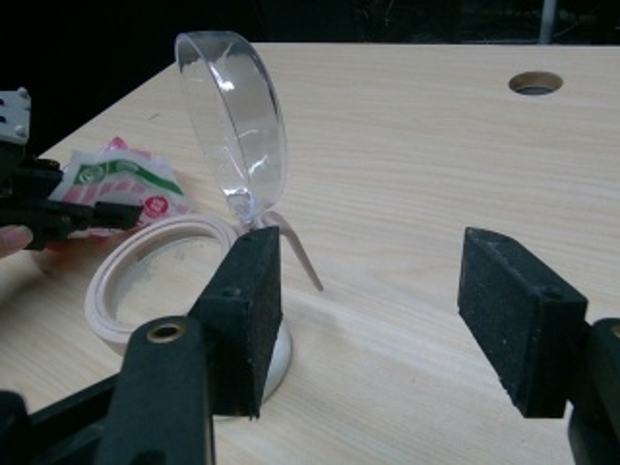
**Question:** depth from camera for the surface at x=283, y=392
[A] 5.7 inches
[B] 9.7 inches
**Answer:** [B]

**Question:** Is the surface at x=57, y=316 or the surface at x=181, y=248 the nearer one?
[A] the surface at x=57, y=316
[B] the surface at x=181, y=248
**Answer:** [B]

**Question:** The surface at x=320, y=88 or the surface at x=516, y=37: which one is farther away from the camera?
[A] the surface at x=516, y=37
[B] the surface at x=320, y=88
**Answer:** [A]

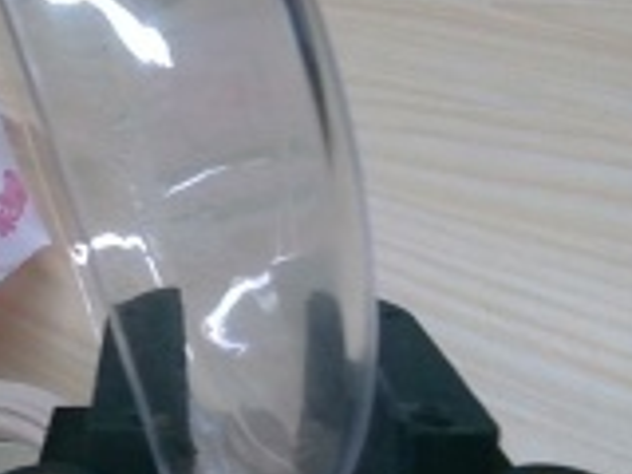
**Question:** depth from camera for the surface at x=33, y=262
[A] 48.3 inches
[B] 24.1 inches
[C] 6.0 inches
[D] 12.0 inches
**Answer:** [D]

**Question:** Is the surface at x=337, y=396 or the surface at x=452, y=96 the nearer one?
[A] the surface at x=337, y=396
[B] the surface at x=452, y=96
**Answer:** [A]

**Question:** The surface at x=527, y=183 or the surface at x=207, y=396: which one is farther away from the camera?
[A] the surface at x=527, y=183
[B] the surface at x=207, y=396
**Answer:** [A]

